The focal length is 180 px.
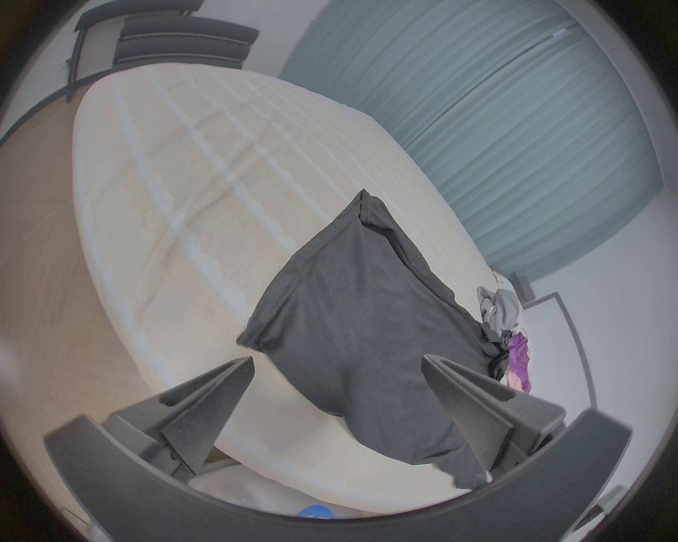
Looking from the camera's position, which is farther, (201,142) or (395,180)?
(395,180)

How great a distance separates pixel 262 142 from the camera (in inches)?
9.01

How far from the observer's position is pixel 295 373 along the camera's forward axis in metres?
0.13

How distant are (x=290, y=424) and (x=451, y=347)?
29.6 cm

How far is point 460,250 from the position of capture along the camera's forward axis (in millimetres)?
661

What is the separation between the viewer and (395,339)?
20.9 centimetres

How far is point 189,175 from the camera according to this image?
14.2 cm

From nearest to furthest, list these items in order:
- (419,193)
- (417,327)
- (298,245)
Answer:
(298,245)
(417,327)
(419,193)

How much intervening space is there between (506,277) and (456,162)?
47.63 inches

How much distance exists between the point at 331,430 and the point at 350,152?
508mm

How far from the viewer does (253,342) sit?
0.387 feet

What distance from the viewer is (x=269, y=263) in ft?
0.53

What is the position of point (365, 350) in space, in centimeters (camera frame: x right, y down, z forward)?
(2.8, 8.0, 17.4)

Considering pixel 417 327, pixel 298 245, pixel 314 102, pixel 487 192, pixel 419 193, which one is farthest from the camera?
pixel 487 192

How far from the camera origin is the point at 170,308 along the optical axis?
99mm

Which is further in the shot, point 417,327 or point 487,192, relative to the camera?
point 487,192

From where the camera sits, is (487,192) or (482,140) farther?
(487,192)

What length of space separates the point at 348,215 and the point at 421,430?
0.30 m

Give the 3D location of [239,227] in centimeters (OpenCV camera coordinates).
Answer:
(-9.3, -4.1, 15.7)

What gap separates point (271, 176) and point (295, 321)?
0.18 meters

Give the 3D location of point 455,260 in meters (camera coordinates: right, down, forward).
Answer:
(0.384, -0.035, 0.538)

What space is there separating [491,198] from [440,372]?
1.74m

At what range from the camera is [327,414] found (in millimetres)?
129
